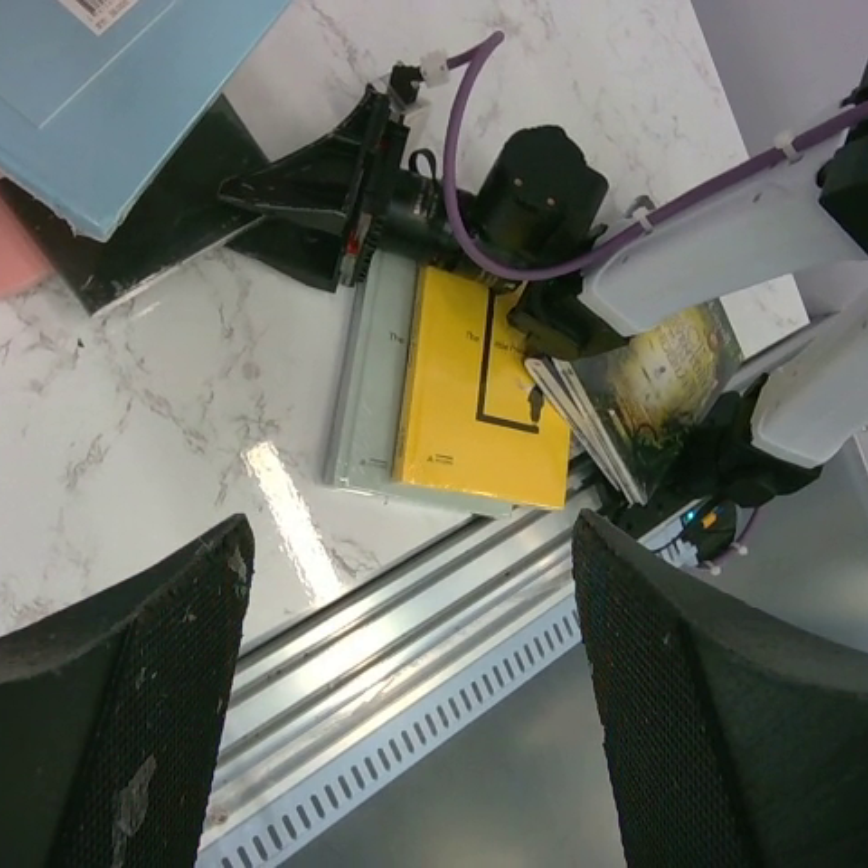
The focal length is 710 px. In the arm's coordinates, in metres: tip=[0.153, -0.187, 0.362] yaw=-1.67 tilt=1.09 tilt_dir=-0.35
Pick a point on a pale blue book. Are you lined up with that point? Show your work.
Pale blue book: at (75, 94)
Going straight down, the gripper lands at: (180, 538)
Offset right in the picture: about -0.074 m
Offset up in the picture: about 0.151 m
Picture right, in the arm's axes = (cos(yaw), sin(yaw)) = (cos(-1.67), sin(-1.67)) = (-0.099, -0.995)
Picture up, in the arm's axes = (-sin(yaw), cos(yaw)) = (0.995, -0.099)
Move = offset right * picture right + offset up * picture up = -0.074 * (-0.099, -0.995) + 0.151 * (0.995, -0.099) = (0.158, 0.059) m
Target = tip + move = (0.153, -0.187) + (0.158, 0.059) = (0.311, -0.128) m
Length of the move = sqrt(0.158^2 + 0.059^2) = 0.169 m
Lined up (within 0.02 m)? 0.169 >= 0.02, so no
